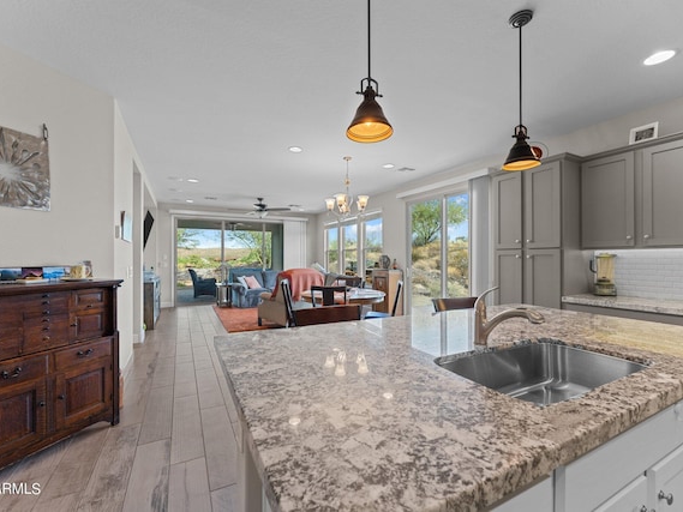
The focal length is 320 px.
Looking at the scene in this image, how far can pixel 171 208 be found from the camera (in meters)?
8.17

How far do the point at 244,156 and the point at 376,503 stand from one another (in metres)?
4.55

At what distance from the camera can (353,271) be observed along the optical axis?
8.17 metres

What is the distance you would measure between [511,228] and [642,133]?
1322 mm

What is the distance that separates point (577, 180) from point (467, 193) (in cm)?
171

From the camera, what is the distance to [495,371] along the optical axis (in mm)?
1280

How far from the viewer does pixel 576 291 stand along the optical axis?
3253 mm

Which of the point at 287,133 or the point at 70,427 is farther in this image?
the point at 287,133

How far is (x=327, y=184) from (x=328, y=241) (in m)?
3.61

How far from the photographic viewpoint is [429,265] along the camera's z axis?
5753 mm

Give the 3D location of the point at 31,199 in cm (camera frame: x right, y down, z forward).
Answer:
(-214, -39, 222)

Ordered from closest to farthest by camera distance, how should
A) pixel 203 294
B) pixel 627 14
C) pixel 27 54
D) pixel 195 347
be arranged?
pixel 627 14
pixel 27 54
pixel 195 347
pixel 203 294

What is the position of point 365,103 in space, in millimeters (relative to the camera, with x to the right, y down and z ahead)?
(116, -737, 1565)

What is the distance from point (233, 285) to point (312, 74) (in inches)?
238

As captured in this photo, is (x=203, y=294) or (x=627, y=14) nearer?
(x=627, y=14)

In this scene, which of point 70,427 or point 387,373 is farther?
point 70,427

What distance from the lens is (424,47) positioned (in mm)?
2112

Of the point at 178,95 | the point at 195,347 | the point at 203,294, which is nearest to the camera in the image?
the point at 178,95

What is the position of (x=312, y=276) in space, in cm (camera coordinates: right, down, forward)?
(-53, 37, 598)

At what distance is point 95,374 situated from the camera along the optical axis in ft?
7.17

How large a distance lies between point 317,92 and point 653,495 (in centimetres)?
291

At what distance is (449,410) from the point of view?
745 mm

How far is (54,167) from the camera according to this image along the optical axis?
238 centimetres
